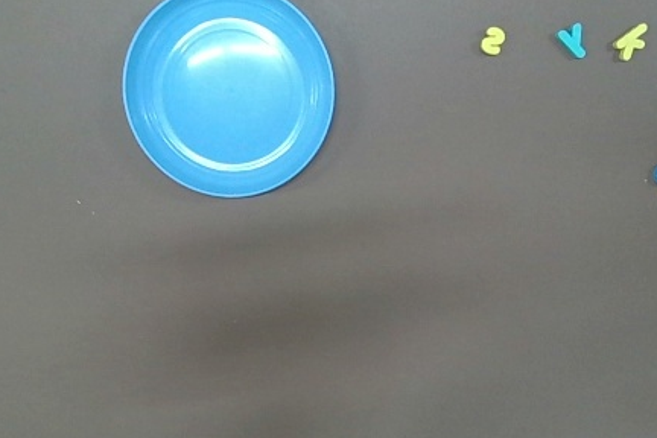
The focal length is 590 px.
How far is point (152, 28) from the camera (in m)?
0.54
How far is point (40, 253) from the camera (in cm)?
60.9
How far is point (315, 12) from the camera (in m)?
0.56
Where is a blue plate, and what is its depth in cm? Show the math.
Position in the image: (228, 85)
Edges: (152, 12), (304, 164)
Apparent size = √((304 - 152)² + (164 - 12)²) = 215 px
Physical size ≈ 19.8 cm
Depth = focal length · physical size / apparent size = 590 · 19.8 / 215 = 54.3 cm
